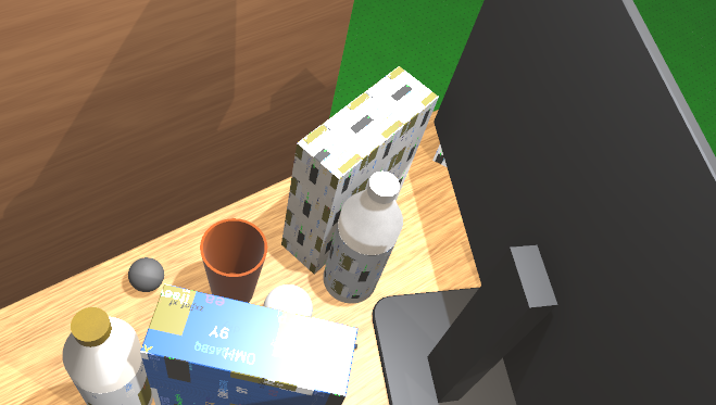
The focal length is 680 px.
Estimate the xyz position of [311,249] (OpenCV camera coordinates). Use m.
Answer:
(-0.055, 0.055, 0.796)

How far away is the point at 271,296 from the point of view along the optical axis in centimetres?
75.8

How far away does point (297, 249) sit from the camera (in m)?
0.82

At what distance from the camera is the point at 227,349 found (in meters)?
0.55

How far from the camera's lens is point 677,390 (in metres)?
0.41

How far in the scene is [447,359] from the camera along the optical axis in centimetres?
72.7

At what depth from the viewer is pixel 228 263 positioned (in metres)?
0.79

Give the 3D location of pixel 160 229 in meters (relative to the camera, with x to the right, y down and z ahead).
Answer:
(-0.444, 0.062, 1.522)

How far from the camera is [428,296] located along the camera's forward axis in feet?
2.73

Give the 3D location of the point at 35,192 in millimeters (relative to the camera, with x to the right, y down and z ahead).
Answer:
(-561, -16, 1181)

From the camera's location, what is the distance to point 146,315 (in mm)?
770

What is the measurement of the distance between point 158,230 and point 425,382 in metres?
0.93

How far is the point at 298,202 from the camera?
747 mm
